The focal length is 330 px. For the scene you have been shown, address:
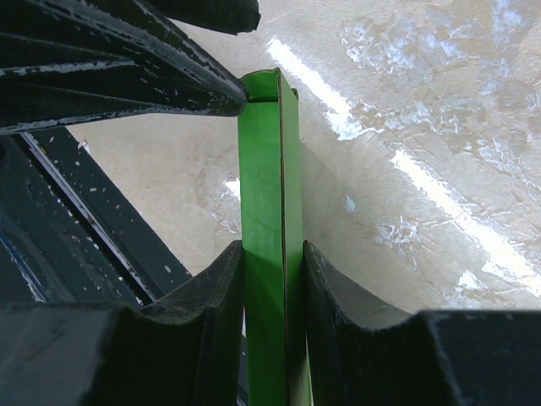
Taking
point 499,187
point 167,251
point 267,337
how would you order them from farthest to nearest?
point 167,251 > point 499,187 > point 267,337

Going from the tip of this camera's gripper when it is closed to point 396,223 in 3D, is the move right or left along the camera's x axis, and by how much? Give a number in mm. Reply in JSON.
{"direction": "right", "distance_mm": 70}

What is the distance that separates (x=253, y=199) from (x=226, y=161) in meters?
0.102

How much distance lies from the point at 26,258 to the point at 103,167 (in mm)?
98

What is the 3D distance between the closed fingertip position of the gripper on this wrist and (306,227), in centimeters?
6.0

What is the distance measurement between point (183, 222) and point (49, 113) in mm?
144

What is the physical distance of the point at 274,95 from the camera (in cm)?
11.8

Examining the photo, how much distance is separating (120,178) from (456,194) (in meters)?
0.224

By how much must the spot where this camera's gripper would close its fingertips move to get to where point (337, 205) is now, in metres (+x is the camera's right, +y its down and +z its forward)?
(0.038, -0.019, 0.052)

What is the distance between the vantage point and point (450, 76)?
0.607 feet

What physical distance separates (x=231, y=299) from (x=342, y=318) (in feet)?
0.105

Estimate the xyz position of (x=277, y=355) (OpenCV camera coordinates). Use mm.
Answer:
(0, 52, 117)

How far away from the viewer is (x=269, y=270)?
0.398ft

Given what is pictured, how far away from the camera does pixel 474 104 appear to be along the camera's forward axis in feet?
0.596

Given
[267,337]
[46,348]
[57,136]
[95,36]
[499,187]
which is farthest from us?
[57,136]

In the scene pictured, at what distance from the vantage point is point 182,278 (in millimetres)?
238

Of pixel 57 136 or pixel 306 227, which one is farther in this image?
pixel 57 136

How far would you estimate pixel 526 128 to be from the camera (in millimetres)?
175

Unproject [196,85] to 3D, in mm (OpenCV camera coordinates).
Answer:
(-25, -37, 102)

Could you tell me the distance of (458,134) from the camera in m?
0.184

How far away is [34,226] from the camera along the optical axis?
0.852 ft

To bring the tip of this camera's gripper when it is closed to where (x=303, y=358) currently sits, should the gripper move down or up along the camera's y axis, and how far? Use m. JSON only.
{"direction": "down", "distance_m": 0.039}

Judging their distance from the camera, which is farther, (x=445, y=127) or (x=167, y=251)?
(x=167, y=251)

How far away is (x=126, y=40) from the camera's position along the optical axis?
0.273 feet

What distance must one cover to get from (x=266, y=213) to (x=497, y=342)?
96 millimetres

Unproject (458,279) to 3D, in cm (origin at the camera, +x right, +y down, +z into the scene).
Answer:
(10.1, 4.0, 18.3)

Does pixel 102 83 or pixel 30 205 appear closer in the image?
pixel 102 83
